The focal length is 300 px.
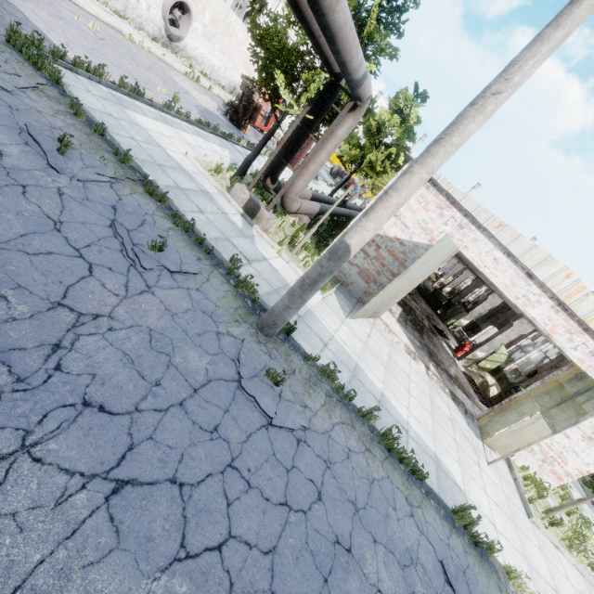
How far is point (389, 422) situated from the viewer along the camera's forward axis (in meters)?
7.28

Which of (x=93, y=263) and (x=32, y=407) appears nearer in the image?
(x=32, y=407)

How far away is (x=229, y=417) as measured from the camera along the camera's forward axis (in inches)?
171

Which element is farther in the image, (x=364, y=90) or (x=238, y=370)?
(x=364, y=90)

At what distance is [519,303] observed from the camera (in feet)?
33.9

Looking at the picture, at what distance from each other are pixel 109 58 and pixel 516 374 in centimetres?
4035

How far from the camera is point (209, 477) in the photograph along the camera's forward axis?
11.8 ft

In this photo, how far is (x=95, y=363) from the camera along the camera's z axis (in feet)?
11.8

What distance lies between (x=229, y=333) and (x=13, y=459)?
332cm

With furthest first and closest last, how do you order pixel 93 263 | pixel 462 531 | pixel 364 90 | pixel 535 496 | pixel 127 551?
pixel 535 496, pixel 364 90, pixel 462 531, pixel 93 263, pixel 127 551

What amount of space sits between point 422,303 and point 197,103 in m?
19.9

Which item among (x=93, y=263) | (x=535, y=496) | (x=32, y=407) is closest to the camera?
(x=32, y=407)

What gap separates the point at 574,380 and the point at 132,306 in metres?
12.8

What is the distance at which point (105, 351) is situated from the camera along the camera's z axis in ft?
12.4

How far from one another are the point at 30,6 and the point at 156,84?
15.5 ft

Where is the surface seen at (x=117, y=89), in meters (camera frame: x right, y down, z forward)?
(-6.15, -7.10, 10.17)

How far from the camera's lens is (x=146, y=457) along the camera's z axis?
3.28 meters

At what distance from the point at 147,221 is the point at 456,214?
9.77 metres

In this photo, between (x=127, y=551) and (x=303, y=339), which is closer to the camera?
(x=127, y=551)

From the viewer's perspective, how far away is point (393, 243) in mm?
11375

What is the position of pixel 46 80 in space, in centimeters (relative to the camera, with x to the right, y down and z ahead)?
(-633, -548, 752)

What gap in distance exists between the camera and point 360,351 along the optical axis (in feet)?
29.6

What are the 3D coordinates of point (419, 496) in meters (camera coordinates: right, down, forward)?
(2.52, 4.09, 6.10)
